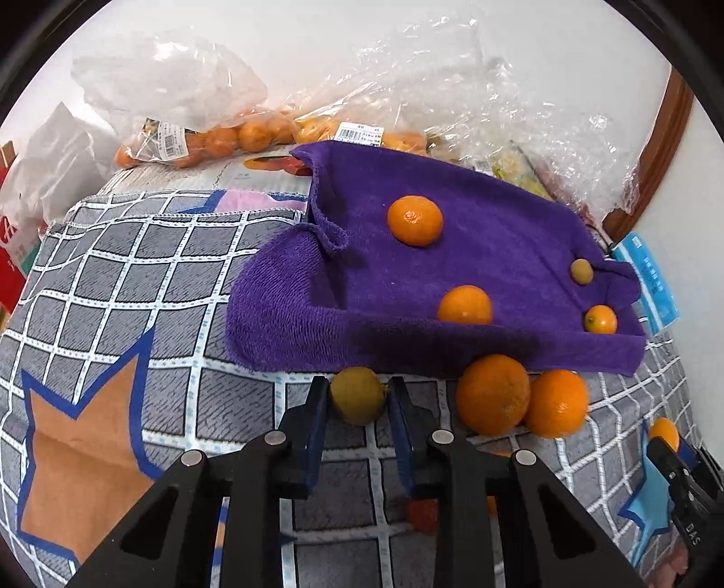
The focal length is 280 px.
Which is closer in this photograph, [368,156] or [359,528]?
[359,528]

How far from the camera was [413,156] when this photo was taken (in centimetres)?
24.0

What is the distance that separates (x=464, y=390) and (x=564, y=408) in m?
0.06

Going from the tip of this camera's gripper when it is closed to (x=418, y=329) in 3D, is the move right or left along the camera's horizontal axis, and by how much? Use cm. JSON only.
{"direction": "right", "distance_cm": 2.7}

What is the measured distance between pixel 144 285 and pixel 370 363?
0.15 meters

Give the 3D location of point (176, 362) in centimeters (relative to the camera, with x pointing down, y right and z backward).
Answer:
(2.4, -8.9, -11.5)

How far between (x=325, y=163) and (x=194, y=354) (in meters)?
0.17

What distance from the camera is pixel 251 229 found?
0.18 metres

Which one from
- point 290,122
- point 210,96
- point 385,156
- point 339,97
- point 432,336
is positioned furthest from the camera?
point 290,122

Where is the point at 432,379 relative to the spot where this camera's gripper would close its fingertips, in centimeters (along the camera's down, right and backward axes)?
(0.0, 4.0, -1.2)

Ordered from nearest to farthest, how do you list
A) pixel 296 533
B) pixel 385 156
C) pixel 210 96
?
1. pixel 296 533
2. pixel 210 96
3. pixel 385 156

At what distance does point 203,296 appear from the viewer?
0.14 meters

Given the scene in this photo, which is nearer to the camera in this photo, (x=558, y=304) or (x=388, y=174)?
(x=558, y=304)

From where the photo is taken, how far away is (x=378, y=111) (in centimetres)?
26.8

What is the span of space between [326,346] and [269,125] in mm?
306

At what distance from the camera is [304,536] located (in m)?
0.09

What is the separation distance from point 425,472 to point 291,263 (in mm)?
101

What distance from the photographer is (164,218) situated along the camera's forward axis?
17.5 centimetres

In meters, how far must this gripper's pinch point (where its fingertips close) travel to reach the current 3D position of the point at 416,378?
0.03

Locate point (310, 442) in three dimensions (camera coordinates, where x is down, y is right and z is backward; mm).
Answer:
(38, -14, -76)

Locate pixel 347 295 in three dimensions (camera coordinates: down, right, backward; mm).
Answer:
(-11, -6, -163)

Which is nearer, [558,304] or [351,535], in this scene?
[351,535]

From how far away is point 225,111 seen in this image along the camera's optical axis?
180mm

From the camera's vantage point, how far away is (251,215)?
19.4 cm

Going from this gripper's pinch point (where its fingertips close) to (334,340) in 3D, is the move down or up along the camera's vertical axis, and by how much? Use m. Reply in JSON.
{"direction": "up", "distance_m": 0.023}

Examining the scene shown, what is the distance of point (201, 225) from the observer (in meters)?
0.18

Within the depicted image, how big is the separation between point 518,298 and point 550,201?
0.638 feet
